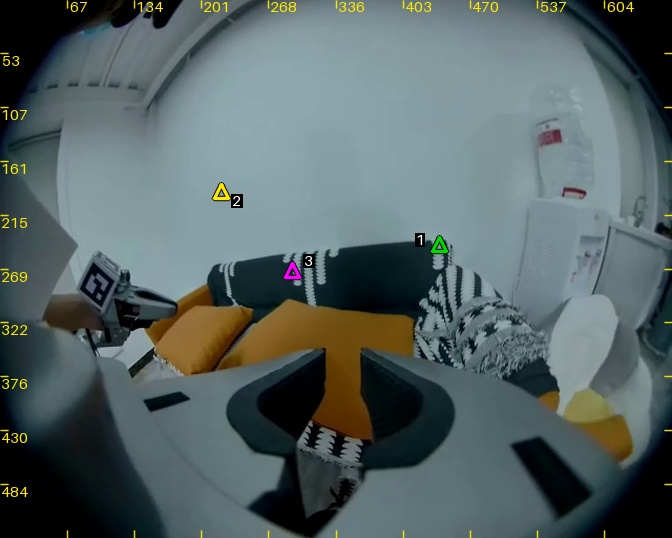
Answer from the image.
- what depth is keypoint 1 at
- Roughly 57.9 cm.
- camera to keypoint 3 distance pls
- Roughly 77.4 cm.
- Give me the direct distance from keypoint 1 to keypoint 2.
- Roughly 122.1 cm.
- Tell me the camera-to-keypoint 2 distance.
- Roughly 79.4 cm.
